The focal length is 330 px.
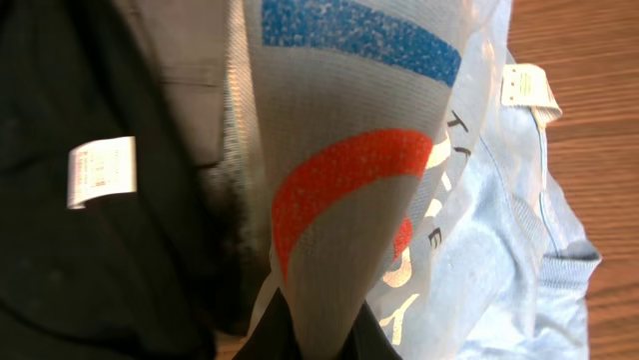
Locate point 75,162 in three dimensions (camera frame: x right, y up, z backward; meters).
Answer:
(-0.111, 0.008, -0.144)

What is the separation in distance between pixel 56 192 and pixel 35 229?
0.064 feet

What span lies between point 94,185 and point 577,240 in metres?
0.287

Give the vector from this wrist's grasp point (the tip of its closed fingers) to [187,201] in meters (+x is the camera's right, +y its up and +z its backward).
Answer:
(-0.064, 0.024, -0.063)

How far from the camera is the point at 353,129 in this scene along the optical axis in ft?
0.225

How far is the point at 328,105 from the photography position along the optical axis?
0.067 m

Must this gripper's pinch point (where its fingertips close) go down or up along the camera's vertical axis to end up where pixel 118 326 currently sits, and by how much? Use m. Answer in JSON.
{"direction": "down", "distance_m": 0.034}

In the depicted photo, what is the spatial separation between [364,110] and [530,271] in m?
0.201

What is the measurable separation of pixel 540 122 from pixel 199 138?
0.727 ft

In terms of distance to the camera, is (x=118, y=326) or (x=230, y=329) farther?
(x=230, y=329)

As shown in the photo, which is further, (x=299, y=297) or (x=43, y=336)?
(x=43, y=336)

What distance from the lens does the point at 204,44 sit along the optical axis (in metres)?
0.180

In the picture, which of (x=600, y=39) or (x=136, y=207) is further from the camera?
(x=600, y=39)

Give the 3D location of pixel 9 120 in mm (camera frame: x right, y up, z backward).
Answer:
(-135, 26, -139)

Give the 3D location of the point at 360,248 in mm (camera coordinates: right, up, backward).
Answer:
(9, -15, -70)

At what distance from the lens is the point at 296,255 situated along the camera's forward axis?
2.68 inches

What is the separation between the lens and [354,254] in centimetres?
6.9

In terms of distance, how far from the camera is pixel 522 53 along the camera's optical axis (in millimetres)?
224

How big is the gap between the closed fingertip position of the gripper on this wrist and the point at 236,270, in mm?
116

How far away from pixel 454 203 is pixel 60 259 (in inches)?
8.32

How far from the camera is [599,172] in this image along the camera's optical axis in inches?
8.58

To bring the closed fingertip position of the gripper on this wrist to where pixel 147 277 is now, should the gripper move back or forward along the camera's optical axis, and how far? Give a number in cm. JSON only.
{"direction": "forward", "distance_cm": 4.8}

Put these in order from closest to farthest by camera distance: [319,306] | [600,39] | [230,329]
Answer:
[319,306], [230,329], [600,39]

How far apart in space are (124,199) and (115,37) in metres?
0.078

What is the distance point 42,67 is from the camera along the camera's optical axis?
5.30 inches

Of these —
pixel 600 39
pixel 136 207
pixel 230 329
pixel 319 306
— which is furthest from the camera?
pixel 600 39

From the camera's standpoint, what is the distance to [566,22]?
222 mm
